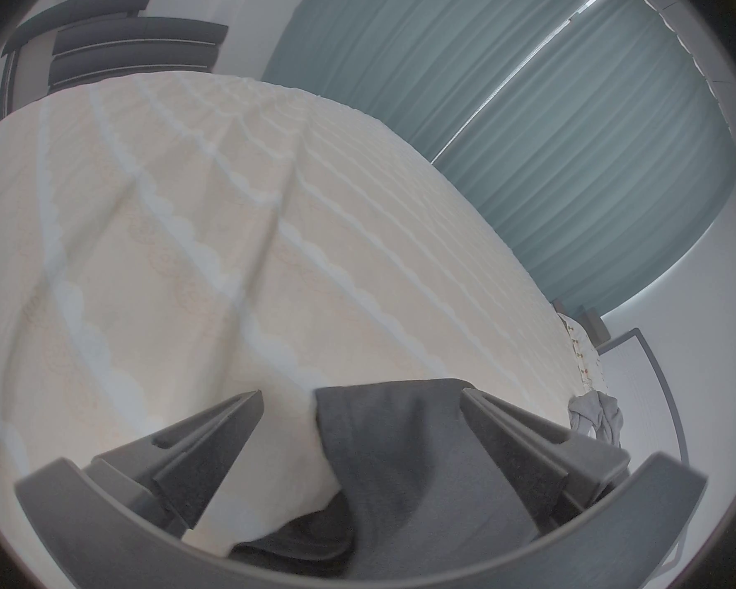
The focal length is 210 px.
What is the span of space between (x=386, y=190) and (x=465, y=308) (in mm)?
216

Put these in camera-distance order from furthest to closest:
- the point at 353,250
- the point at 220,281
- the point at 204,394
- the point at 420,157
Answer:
the point at 420,157 > the point at 353,250 > the point at 220,281 > the point at 204,394

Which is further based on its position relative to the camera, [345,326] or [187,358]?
[345,326]

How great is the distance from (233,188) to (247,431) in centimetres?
16.7

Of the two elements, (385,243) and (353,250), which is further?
(385,243)

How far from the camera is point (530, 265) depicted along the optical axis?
126.2 cm

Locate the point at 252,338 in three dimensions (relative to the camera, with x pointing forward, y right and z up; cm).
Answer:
(10.2, -6.0, -2.3)

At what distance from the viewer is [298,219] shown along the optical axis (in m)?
0.17

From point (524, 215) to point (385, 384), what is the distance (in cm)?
149.2

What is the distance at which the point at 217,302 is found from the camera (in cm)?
9.8

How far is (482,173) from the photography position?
3.626ft

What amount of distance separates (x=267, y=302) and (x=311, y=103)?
1.943ft

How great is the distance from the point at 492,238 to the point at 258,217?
0.88 m

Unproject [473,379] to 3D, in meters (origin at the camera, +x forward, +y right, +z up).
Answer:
(0.197, 0.108, -0.087)

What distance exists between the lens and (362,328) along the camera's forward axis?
0.492ft

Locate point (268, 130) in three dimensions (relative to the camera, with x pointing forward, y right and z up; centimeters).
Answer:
(22.3, -13.0, 21.7)

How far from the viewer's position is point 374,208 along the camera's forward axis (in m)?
0.26

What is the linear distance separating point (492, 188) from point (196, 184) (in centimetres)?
146.1

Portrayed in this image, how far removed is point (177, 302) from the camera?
0.09 meters

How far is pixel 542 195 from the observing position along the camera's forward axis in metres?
1.01

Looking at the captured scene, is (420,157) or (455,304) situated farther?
(420,157)

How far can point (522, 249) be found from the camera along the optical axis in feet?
4.03

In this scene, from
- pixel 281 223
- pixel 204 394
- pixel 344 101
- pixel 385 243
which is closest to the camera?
pixel 204 394
